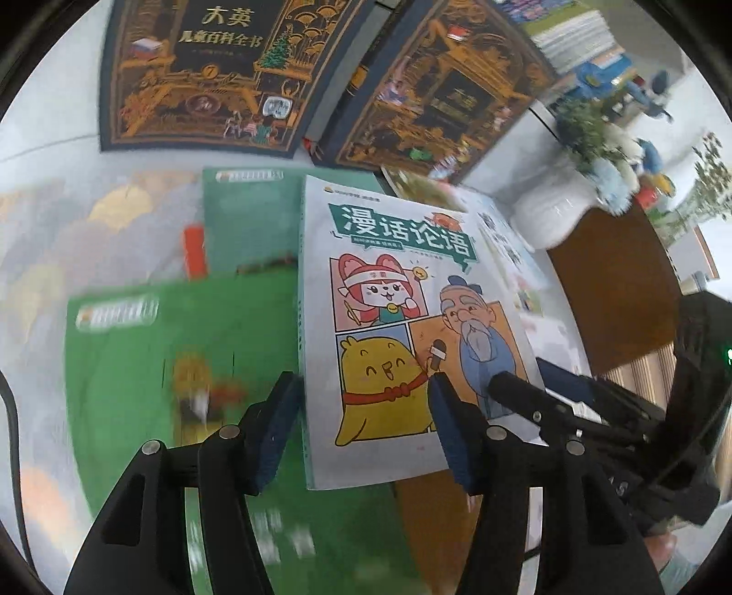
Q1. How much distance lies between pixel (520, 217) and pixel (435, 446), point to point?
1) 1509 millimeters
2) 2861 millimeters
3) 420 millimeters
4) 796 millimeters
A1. 3

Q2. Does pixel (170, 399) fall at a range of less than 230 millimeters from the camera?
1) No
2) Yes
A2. 2

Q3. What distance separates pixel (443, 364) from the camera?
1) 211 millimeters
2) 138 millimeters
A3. 2

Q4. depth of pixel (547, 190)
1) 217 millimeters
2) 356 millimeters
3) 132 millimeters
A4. 2

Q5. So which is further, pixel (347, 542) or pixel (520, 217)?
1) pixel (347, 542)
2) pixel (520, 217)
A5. 2

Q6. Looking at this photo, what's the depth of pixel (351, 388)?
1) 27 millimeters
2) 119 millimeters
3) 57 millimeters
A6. 2

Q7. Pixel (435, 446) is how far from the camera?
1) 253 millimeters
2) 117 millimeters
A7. 2

